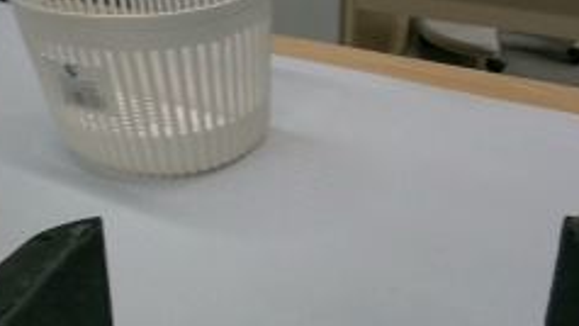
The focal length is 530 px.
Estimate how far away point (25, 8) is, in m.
0.277
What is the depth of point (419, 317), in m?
0.232
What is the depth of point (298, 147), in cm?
34.9
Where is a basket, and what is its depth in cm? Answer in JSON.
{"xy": [147, 25], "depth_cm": 25.8}
